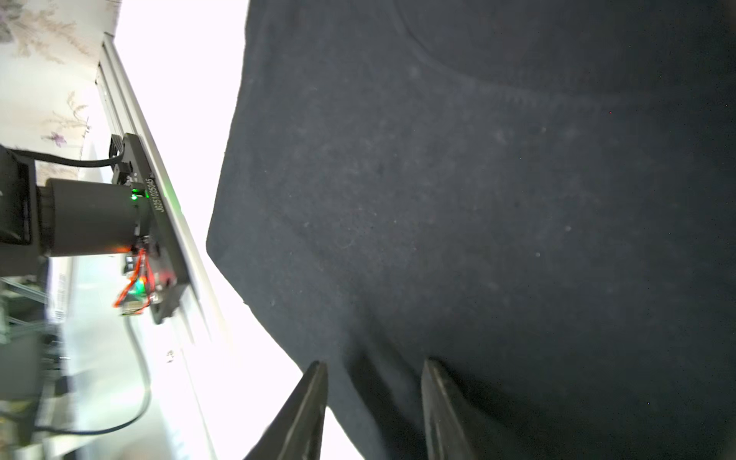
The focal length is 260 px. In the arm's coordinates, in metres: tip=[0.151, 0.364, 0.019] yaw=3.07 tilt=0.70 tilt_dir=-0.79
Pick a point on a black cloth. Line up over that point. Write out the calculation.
Black cloth: at (476, 192)
Where the gripper would land: (386, 362)
Gap right in the picture ~ 0.034 m
Gap up in the picture ~ 0.063 m
Picture right, in the arm's axes = (cos(yaw), sin(yaw)) = (cos(3.07), sin(3.07)) = (-0.997, 0.072)
Picture up, in the arm's axes = (-sin(yaw), cos(yaw)) = (-0.072, -0.997)
Move = gap right * picture right + gap up * picture up = 0.034 * (-0.997, 0.072) + 0.063 * (-0.072, -0.997) = (-0.038, -0.060) m
Target = tip + move = (0.151, 0.364) + (-0.038, -0.060) = (0.113, 0.304) m
Length of the move = sqrt((-0.038)**2 + (-0.060)**2) = 0.071 m
Lined up before moving (within 0.02 m)? 0.071 >= 0.02, so no
